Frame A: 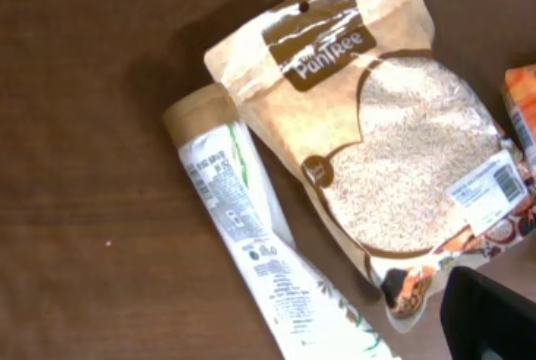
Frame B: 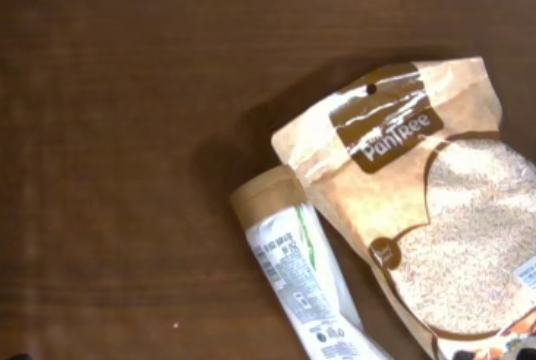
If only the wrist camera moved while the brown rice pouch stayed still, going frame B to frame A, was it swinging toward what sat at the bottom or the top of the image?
the bottom

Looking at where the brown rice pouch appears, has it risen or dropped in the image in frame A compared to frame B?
risen

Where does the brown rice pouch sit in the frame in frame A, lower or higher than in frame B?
higher

